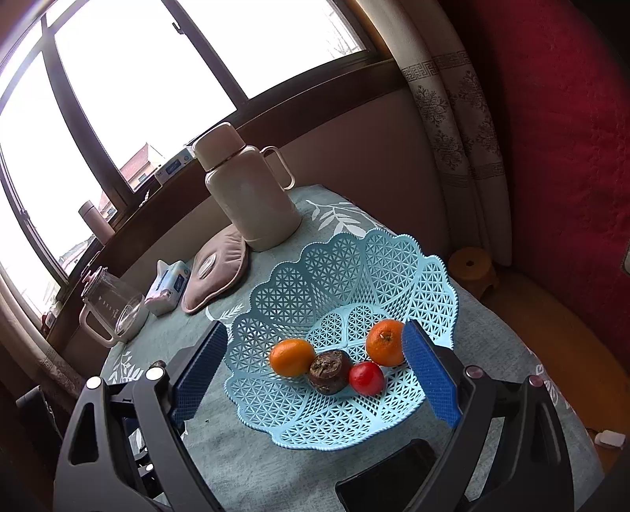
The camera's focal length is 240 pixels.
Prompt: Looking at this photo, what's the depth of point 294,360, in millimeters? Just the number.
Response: 207

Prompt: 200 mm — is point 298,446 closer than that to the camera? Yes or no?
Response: yes

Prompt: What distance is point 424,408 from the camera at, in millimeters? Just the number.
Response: 140

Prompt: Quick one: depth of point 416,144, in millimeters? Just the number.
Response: 748

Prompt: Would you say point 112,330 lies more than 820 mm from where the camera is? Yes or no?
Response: no

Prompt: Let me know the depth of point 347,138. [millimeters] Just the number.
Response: 678

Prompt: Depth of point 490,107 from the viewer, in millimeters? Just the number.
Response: 520

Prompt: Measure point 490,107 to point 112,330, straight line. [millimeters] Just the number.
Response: 1327

